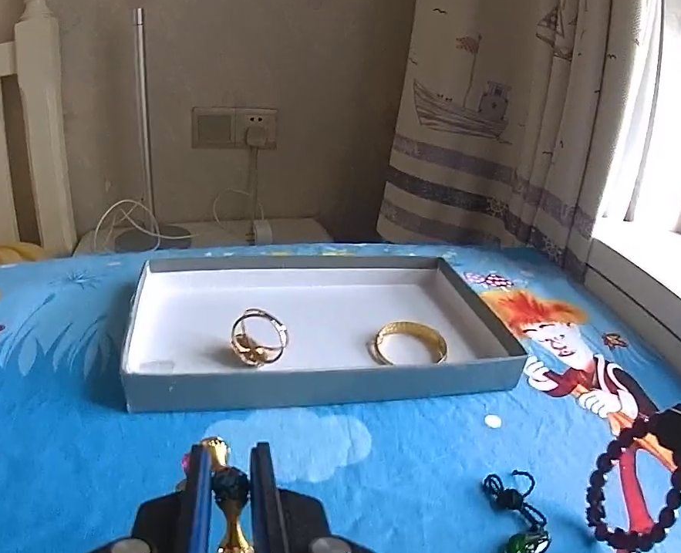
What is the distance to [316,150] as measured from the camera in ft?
3.318

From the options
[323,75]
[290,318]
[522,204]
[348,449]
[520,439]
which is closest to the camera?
[348,449]

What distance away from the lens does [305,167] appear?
102.1cm

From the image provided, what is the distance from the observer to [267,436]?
10.77 inches

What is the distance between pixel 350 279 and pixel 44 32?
72.6 centimetres

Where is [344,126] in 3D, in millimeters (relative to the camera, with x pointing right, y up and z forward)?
(19, 328, 1008)

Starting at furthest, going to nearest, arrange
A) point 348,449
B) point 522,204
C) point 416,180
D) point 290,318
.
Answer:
point 416,180 → point 522,204 → point 290,318 → point 348,449

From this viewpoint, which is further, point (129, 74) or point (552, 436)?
point (129, 74)

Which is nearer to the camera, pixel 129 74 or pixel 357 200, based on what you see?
pixel 129 74

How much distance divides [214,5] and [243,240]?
0.485 meters

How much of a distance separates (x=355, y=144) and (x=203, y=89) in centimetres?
34.4

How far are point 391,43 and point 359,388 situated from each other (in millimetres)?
886

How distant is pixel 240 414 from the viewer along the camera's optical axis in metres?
0.286

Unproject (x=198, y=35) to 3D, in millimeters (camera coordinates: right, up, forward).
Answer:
(-251, 490, 832)

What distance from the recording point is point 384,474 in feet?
0.854

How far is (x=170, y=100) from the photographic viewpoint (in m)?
0.869

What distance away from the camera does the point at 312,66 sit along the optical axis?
3.058 ft

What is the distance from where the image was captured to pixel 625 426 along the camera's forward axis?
32.7 cm

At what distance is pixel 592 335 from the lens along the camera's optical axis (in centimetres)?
45.2

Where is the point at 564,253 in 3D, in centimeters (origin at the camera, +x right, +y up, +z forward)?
(30.9, 4.0, 60.2)

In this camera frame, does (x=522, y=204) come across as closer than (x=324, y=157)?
Yes

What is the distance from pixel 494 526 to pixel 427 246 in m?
0.395

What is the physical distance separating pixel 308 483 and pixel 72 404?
16.4 cm
